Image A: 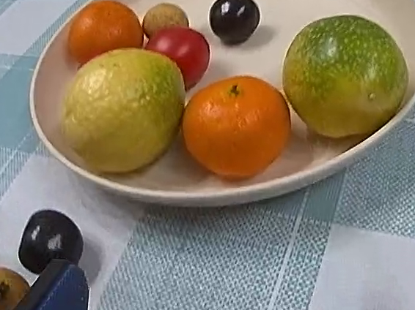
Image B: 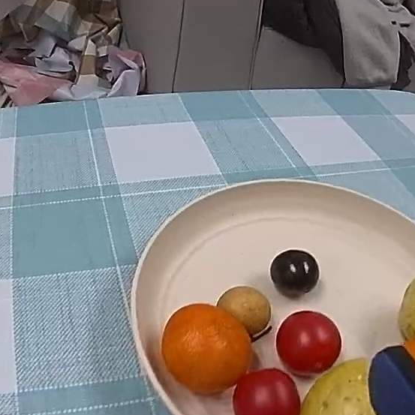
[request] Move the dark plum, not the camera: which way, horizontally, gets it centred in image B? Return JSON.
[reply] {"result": "left"}
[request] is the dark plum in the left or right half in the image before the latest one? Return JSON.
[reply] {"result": "left"}
